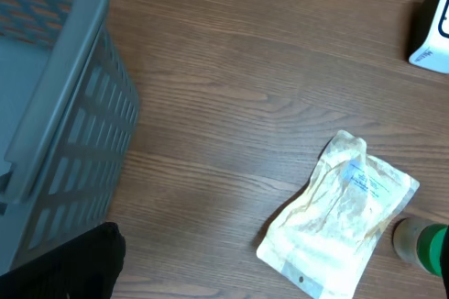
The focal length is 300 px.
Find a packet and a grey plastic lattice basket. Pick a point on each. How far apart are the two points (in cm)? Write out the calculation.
Packet: pixel (323, 235), depth ≈ 41.4 cm
Grey plastic lattice basket: pixel (57, 100), depth ≈ 16.0 cm
Offset across the image ≈ 24.8 cm
Depth offset = 41.4 − 16.0 = 25.4 cm
Straight-line distance = √(offset across the image² + depth offset²) = √(24.8² + 25.4²) = 35.5 cm
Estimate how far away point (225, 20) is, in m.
0.46
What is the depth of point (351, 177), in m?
0.43
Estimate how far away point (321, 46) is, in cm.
48.1
